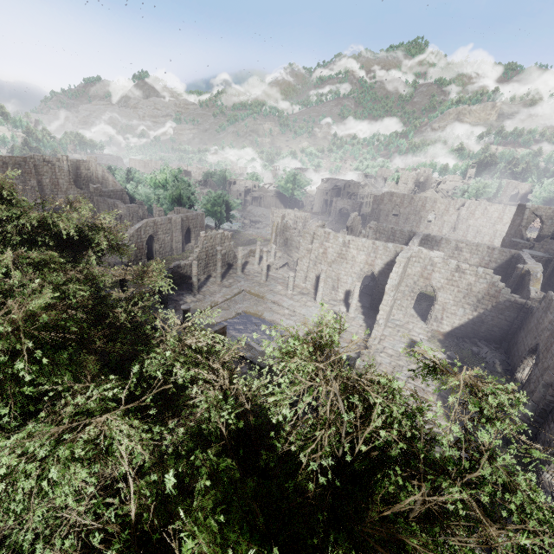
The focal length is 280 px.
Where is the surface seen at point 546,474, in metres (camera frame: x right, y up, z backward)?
(12.22, -8.96, -12.55)

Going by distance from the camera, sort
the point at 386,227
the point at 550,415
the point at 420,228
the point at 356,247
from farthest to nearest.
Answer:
the point at 420,228 → the point at 386,227 → the point at 356,247 → the point at 550,415

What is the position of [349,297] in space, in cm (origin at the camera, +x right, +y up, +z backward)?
(768, -216, -2944)

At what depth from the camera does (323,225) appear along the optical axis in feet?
104

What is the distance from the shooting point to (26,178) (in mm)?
40188

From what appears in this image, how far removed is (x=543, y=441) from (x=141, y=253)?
135 feet

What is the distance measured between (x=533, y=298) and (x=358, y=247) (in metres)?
13.8

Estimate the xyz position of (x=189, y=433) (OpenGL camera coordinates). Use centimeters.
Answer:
(-187, -333, -591)

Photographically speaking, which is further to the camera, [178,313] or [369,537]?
[178,313]

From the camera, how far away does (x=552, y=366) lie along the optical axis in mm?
13812

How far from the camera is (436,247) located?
32156 mm

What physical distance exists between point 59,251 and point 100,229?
2.55m

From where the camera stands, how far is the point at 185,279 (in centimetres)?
2945

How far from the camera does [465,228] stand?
61969 mm

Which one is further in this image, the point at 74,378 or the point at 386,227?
the point at 386,227

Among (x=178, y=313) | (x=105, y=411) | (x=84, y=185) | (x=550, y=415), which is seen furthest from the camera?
(x=84, y=185)

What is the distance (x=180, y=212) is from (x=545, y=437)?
48008mm

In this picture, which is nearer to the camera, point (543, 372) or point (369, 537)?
point (369, 537)

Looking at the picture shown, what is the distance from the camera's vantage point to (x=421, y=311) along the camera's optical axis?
29.1m

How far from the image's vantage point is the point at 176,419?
21.7 ft

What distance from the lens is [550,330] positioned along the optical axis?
54.3 feet

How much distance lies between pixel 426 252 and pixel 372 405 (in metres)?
22.8

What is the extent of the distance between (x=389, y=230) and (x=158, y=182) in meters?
49.5
